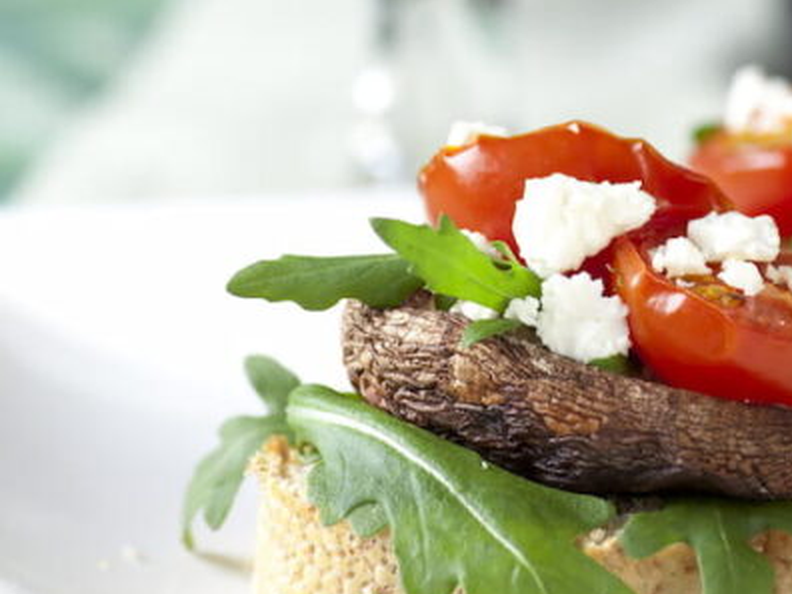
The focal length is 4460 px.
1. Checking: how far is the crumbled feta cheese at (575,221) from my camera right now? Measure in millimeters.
about 403 millimeters
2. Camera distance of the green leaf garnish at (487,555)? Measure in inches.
about 15.5 inches
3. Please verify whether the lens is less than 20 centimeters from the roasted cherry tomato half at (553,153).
no
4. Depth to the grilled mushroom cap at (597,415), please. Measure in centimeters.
about 39.7 centimeters
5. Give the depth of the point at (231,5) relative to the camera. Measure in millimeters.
about 703 millimeters
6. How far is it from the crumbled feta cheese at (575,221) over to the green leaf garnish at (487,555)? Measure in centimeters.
about 3.1 centimeters
